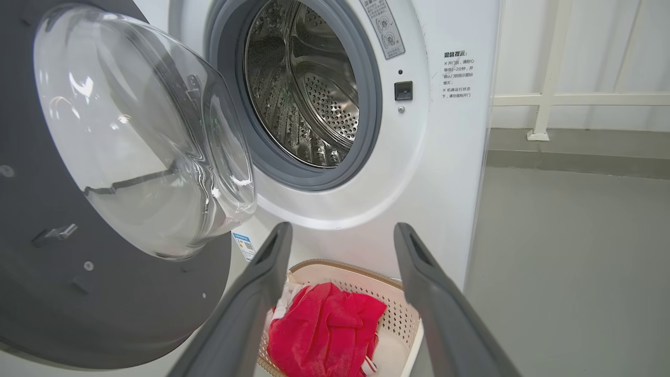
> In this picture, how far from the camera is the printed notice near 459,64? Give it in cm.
26.8
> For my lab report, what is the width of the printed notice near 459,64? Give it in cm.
3.2
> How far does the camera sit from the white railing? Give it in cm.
96.2
